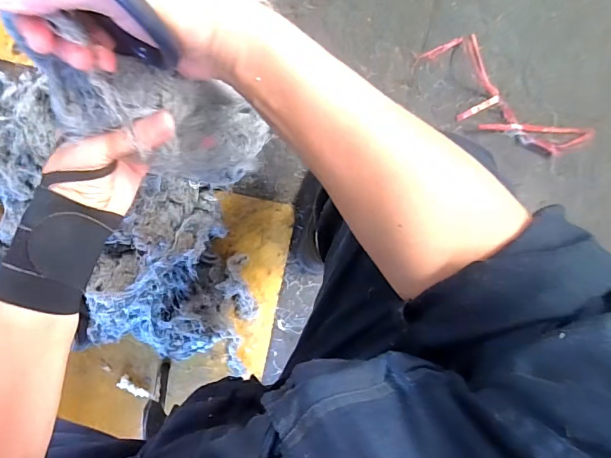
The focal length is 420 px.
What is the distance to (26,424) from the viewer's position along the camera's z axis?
0.26 meters

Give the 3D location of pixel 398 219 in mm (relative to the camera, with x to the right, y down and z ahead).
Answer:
(53, -5, 249)

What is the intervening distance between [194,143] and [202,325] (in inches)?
18.00

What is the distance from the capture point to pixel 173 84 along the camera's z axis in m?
0.27

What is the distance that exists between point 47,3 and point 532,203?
85.2 cm

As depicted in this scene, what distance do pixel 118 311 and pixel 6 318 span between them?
41.4 cm

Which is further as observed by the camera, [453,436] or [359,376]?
[359,376]

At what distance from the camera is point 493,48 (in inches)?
32.14

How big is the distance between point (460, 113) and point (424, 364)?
652mm

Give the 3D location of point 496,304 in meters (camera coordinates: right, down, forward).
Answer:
(0.100, 0.040, 0.229)

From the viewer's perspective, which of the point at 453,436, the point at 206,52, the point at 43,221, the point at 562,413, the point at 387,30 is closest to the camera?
the point at 562,413

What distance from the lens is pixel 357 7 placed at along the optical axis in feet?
2.52

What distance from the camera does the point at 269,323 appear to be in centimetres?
79.4

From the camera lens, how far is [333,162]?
25.4 centimetres

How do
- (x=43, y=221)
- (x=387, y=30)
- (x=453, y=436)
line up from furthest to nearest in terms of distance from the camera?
(x=387, y=30)
(x=43, y=221)
(x=453, y=436)

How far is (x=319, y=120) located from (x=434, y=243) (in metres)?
0.10

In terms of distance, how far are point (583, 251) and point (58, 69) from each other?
0.990 ft

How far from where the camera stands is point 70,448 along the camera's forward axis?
15.82 inches

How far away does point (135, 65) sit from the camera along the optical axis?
25.7cm

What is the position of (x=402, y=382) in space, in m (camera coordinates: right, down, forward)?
(0.053, 0.086, 0.237)

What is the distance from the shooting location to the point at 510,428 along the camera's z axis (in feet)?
0.62
